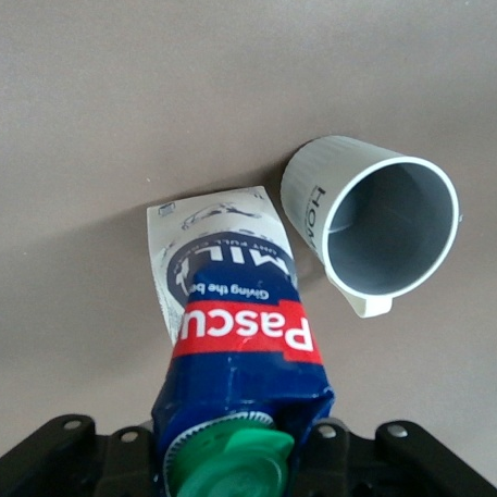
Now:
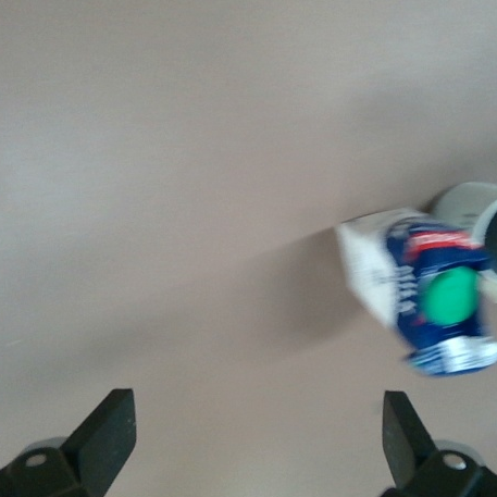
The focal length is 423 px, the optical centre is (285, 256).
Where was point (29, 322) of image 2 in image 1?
out of view
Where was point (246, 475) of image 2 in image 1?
out of view
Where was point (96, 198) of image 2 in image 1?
out of view
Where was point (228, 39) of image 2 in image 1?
out of view
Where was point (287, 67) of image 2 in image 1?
out of view
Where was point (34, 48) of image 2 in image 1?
out of view
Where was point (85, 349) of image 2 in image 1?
out of view
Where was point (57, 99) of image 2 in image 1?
out of view
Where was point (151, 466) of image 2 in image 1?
out of view
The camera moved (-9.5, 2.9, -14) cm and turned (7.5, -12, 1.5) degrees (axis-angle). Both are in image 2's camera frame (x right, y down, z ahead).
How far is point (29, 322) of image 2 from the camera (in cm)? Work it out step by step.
In image 1: out of view, so can't triangulate
Estimated depth ≈ 43.3 cm
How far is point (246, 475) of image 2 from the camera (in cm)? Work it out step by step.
In image 1: out of view, so can't triangulate
Estimated depth ≈ 51.0 cm
